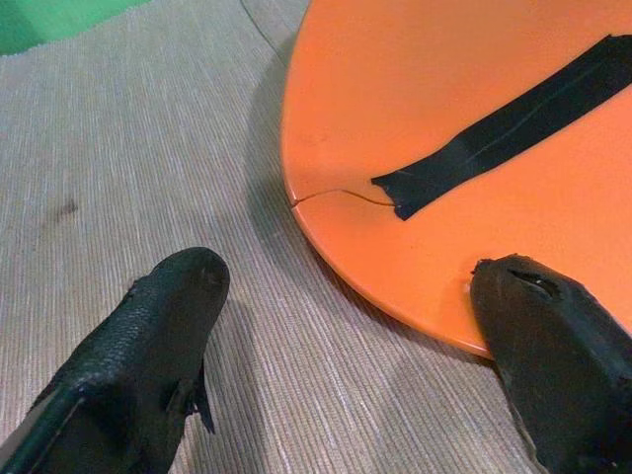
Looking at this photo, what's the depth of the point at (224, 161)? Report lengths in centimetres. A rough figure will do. 15 centimetres
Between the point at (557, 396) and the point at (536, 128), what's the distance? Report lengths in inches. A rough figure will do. 4 inches
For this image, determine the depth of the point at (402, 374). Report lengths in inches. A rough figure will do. 4 inches
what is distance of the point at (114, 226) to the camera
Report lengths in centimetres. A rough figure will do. 14 centimetres
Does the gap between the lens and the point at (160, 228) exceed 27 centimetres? no
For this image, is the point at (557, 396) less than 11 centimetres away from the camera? yes
